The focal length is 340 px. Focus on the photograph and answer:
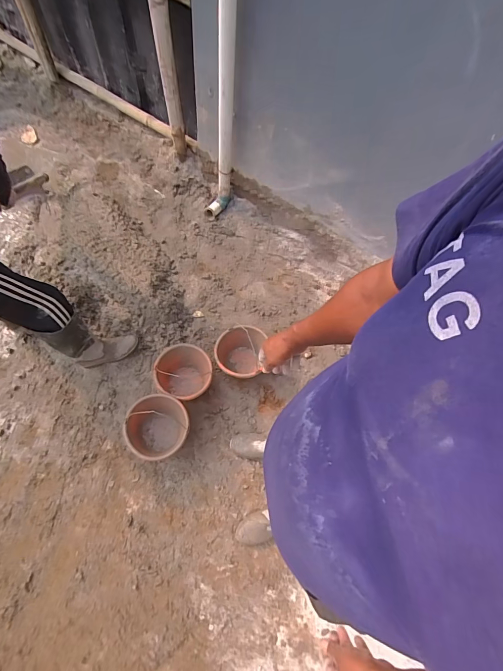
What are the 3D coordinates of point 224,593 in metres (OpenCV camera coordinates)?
(-0.099, 0.942, 1.176)

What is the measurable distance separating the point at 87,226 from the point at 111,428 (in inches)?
47.07

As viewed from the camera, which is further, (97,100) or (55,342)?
(97,100)

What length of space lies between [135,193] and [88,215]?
0.338 meters

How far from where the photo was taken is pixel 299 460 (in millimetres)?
340

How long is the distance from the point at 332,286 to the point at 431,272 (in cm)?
163.3

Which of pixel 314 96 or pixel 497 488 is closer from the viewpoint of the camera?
pixel 497 488

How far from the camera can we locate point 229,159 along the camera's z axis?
1745 millimetres

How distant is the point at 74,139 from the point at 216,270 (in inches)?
58.16

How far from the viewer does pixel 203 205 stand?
205.9 cm

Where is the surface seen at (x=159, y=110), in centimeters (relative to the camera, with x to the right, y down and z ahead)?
(-55.8, -134.5, 206.8)

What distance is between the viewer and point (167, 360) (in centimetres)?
147.9

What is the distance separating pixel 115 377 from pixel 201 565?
868mm

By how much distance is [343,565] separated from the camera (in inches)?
11.15

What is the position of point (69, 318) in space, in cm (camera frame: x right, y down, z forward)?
(-68.1, -6.2, 123.9)

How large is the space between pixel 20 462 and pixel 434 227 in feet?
5.419

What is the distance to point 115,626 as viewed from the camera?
111.7 cm

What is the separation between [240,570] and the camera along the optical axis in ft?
3.969

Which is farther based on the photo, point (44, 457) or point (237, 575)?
point (44, 457)

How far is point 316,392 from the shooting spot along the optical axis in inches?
15.11

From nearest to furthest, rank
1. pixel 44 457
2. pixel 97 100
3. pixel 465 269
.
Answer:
pixel 465 269 → pixel 44 457 → pixel 97 100

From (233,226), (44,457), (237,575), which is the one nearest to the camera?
(237,575)

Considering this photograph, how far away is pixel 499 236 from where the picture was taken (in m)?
0.202
